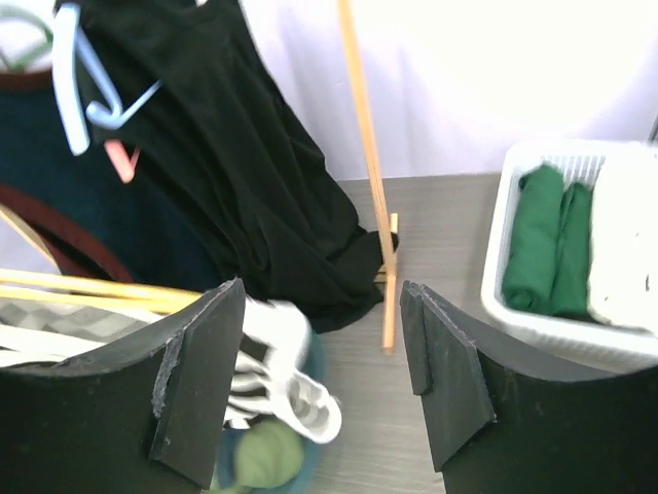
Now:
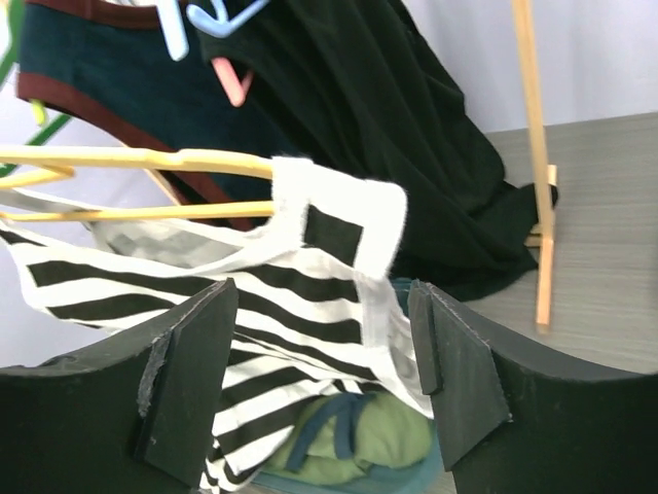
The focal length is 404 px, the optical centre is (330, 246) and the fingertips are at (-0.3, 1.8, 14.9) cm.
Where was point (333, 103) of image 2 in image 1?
[213, 173]
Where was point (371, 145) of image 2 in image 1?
[246, 207]
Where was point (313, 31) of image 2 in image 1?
[195, 115]
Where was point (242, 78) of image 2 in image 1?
[131, 156]
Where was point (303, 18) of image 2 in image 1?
[187, 104]
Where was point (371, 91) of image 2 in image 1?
[245, 160]
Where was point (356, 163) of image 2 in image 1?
[232, 221]
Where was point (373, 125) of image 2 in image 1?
[248, 191]
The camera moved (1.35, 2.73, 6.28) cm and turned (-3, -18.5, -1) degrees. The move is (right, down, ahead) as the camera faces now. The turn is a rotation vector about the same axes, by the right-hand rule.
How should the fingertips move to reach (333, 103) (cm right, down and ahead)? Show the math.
Same point in image 1: (213, 173)
Lens distortion: small
Without the rotation = (213, 173) rotated by (3, 18.5, 1) degrees = (348, 153)
Parallax in y = 153 − 103 = 50 px
Pixels from centre = 153 − 246 = -93 px
Depth = (focal length × move down − pixels from centre × move ahead) / parallax = (404 × 2.73 − (-93) × 6.28) / 50 = (1102.92 − (-584.04)) / 50 = 1686.96 / 50 = 33.7 cm
Right of the camera = (x − centre x) × depth / focal length = (333 − 330) × 33.7 / 404 = 0.3 cm
Down from the camera = (y − centre y) × depth / focal length = (103 − 246) × 33.7 / 404 = -11.9 cm
From the fingertips = (right, down, depth) − fingertips = (0.3, -11.9, 33.7) − (-0.3, 1.8, 14.9) = (0.6, -13.7, 18.8) cm
Between the fingers? no
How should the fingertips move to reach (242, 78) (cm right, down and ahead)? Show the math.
Same point in image 1: (131, 156)
Lens distortion: small
Without the rotation = (131, 156) rotated by (3, 18.5, 1) degrees = (275, 141)
Parallax in y = 141 − 78 = 63 px
Pixels from centre = 141 − 246 = -105 px
Depth = (focal length × move down − pixels from centre × move ahead) / parallax = (404 × 2.73 − (-105) × 6.28) / 63 = (1102.92 − (-659.4)) / 63 = 1762.32 / 63 = 28.0 cm
Right of the camera ≈ -6.2 cm
Down from the camera ≈ -11.7 cm
From the fingertips = (right, down, depth) − fingertips = (-6.2, -11.7, 28.0) − (-0.3, 1.8, 14.9) = (-5.9, -13.5, 13.1) cm
Between the fingers? no
